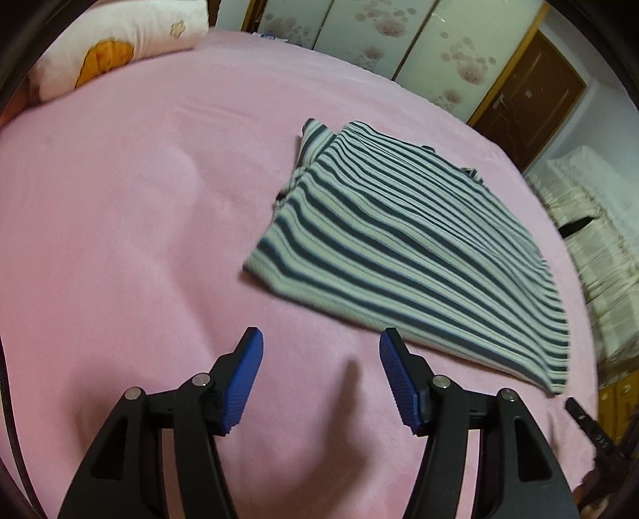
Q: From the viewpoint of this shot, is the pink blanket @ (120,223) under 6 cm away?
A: No
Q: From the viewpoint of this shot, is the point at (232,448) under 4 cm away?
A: No
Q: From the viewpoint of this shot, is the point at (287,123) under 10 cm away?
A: No
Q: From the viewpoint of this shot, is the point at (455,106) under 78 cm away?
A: No
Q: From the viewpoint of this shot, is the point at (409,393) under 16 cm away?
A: Yes
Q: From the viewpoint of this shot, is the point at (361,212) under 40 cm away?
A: Yes
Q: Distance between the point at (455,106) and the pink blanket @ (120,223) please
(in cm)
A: 222.1
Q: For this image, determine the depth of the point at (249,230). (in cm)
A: 16.8
